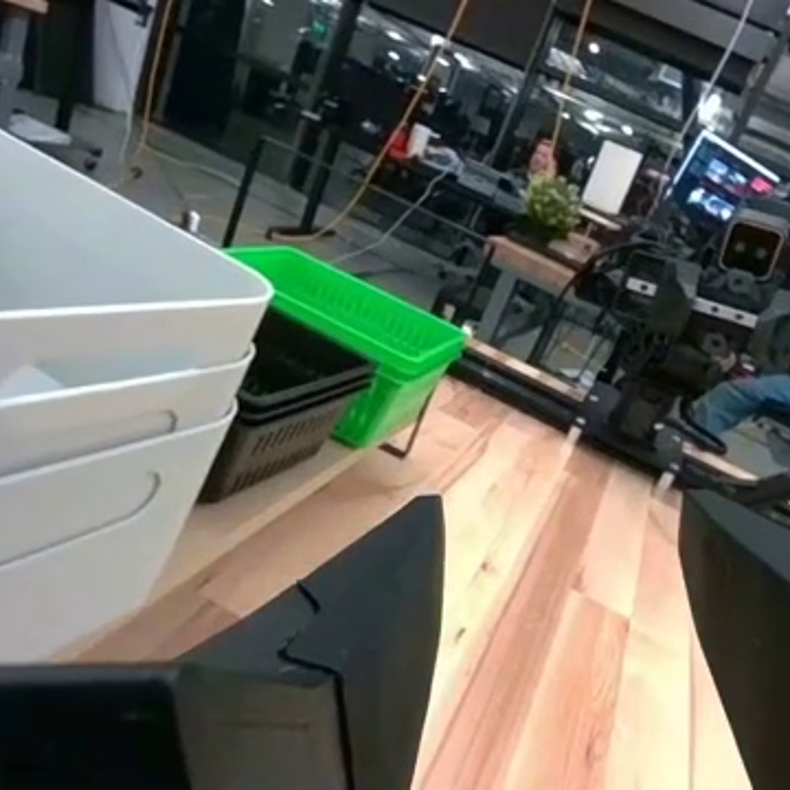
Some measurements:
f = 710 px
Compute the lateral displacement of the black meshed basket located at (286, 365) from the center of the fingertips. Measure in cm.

It's 13.4 cm left.

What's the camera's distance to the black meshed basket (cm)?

Somewhere near 41.6 cm.

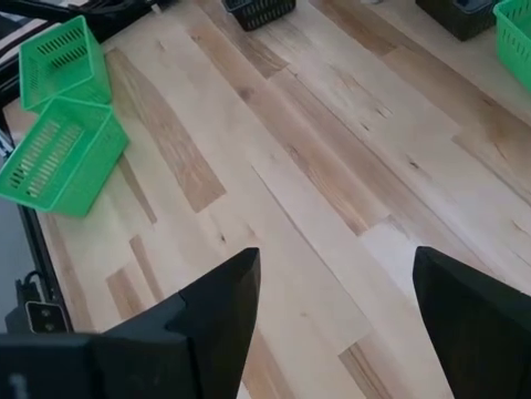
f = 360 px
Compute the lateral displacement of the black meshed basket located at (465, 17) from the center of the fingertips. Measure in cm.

It's 17.7 cm right.

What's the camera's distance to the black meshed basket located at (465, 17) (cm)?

Somewhere near 42.7 cm.

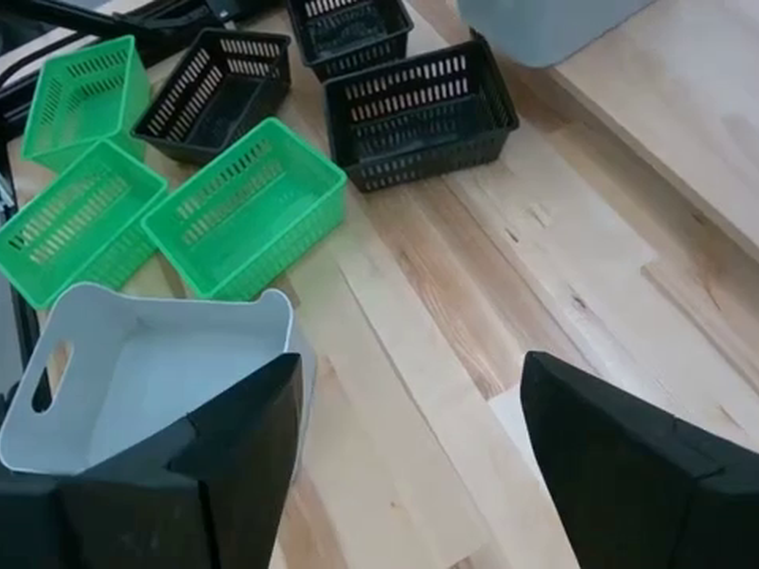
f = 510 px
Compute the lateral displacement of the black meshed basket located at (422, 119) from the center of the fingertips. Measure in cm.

It's 3.9 cm right.

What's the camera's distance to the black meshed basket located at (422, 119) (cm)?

Somewhere near 50.8 cm.

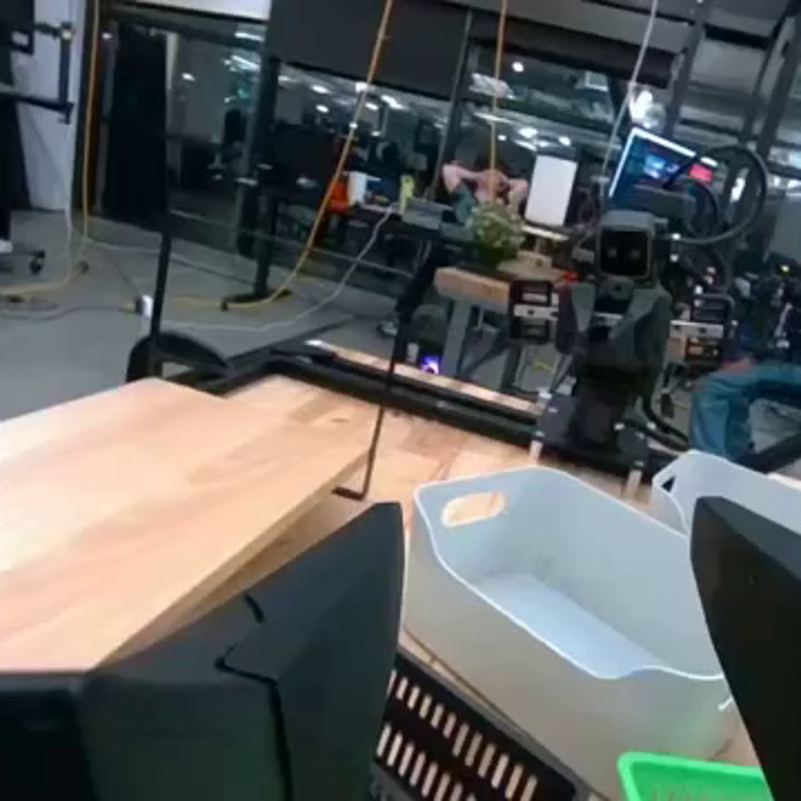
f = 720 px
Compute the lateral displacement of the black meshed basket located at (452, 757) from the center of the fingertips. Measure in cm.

It's 2.2 cm left.

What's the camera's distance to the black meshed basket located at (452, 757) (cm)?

Somewhere near 29.8 cm.

